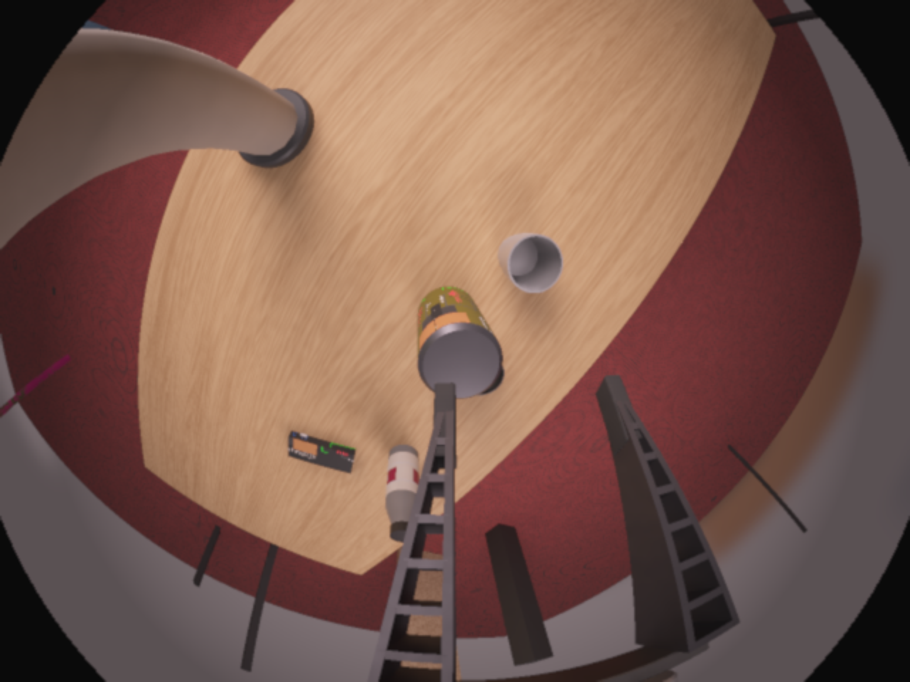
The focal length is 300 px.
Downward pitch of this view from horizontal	66°
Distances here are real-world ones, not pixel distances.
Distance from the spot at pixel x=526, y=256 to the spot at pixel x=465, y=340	14.8 centimeters
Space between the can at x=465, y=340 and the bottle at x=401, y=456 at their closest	16.6 centimeters
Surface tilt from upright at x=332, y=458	89°
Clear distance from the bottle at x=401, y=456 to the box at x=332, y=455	4.8 centimeters
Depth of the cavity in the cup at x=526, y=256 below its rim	5.2 centimeters
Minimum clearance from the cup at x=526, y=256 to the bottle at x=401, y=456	26.2 centimeters
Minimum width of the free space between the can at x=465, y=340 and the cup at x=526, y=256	4.0 centimeters
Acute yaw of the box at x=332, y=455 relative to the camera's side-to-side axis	20°
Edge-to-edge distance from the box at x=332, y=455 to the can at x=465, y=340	20.3 centimeters
